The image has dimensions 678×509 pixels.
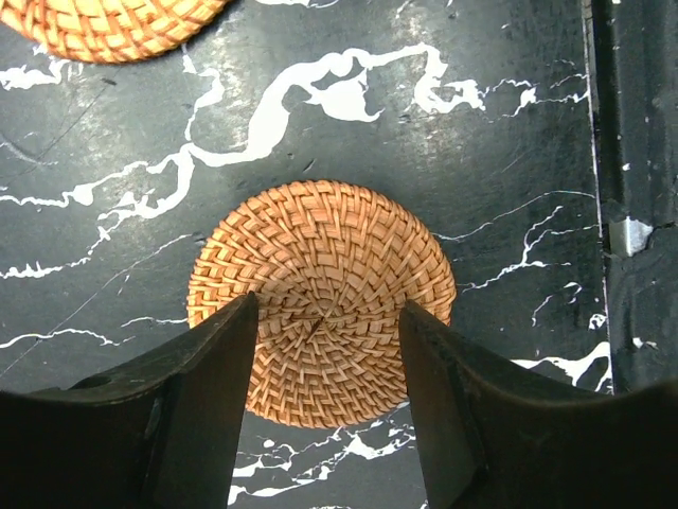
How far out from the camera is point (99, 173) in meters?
0.14

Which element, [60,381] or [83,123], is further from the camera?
[60,381]

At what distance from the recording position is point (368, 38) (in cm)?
13.1

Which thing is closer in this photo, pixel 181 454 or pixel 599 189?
pixel 181 454

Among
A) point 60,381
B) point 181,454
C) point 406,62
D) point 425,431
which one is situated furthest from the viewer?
point 60,381

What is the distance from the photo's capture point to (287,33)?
0.13m

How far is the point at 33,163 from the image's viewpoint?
0.14 metres

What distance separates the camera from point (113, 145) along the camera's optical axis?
0.14m

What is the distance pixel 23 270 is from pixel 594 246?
0.21 meters

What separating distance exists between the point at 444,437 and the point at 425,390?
0.02m

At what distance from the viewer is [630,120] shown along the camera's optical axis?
0.459 feet

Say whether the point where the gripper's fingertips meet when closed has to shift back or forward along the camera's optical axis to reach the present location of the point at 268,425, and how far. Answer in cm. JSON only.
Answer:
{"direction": "forward", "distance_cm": 2.5}

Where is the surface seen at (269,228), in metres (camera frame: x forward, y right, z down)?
(0.142, -0.021, -0.010)

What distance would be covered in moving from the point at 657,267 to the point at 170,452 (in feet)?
0.58

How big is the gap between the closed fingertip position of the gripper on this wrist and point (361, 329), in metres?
0.01

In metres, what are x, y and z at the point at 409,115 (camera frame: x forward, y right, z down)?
(0.138, 0.026, -0.047)

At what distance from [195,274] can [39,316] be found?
0.223 feet

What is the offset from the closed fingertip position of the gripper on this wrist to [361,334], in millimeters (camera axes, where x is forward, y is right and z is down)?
(4, 13, 10)

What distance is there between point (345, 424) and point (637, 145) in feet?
0.48

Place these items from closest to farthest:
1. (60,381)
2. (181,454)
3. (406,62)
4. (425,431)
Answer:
1. (181,454)
2. (425,431)
3. (406,62)
4. (60,381)

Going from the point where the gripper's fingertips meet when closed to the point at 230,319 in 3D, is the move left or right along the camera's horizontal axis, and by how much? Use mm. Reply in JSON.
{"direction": "left", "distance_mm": 27}

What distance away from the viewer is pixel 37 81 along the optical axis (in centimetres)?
13.4

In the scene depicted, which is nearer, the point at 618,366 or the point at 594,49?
the point at 594,49

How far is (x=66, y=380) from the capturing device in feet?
0.55

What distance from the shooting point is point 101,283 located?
0.15 meters

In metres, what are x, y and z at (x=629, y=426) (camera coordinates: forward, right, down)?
(0.038, 0.028, 0.016)
